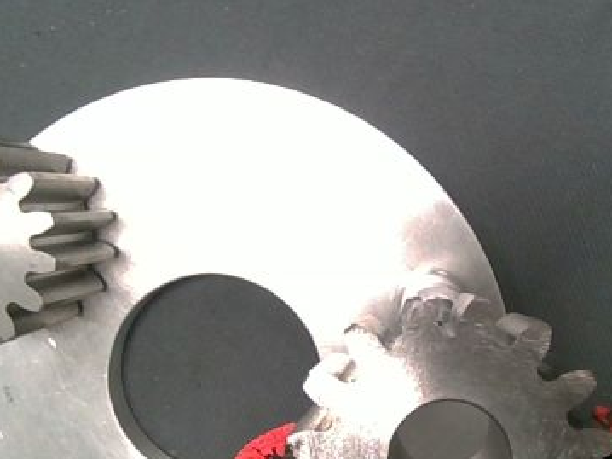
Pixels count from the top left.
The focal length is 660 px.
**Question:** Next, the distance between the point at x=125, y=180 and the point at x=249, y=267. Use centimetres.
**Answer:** 3.5 cm

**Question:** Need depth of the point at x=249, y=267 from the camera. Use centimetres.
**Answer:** 15.4 cm

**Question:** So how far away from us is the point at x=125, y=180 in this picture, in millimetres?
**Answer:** 158 mm

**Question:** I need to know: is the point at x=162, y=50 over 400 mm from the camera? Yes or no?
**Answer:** no

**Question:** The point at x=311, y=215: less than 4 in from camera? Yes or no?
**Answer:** no

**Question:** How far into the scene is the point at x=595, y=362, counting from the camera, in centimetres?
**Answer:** 14.8 cm

